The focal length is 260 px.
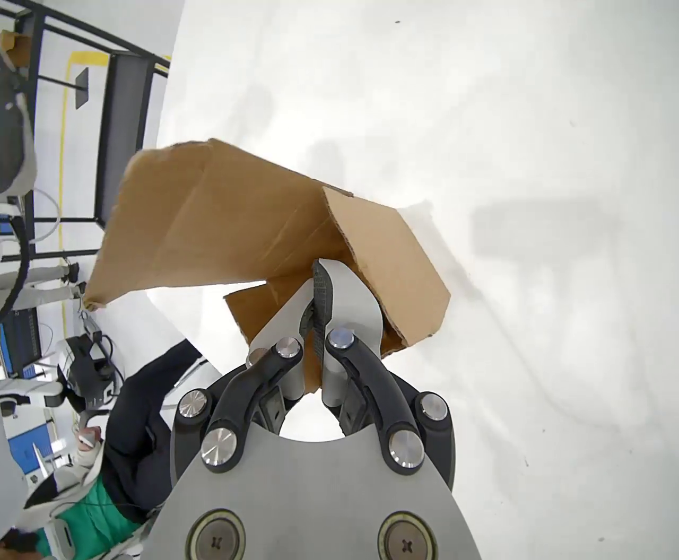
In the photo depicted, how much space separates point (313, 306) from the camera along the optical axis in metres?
0.116

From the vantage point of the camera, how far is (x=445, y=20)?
0.523ft

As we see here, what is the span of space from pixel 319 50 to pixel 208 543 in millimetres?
292

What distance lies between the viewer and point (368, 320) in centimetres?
9.8

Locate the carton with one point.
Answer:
(253, 233)

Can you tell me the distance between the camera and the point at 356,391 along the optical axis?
0.256ft

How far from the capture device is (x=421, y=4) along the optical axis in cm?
16.5

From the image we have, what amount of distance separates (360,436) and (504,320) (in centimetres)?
16.0

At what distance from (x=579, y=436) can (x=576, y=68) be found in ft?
0.769

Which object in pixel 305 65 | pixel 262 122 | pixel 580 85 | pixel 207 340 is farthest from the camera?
pixel 207 340

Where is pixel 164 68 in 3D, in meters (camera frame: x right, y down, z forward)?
(-0.581, -0.765, 0.888)

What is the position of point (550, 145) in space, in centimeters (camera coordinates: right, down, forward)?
(13.9, -8.1, 14.4)

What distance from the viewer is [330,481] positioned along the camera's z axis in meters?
0.055

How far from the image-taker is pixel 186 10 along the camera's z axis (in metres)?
0.272

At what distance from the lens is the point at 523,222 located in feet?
0.519

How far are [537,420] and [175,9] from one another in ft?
7.118

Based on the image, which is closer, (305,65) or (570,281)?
(570,281)

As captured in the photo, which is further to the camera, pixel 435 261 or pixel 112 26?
pixel 112 26
